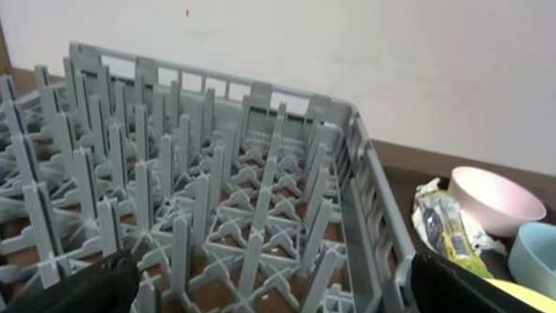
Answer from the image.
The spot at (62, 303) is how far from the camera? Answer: 6.5 cm
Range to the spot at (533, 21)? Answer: 51.6 cm
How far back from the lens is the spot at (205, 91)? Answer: 49.2 cm
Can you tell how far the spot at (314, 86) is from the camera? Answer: 58.9 cm
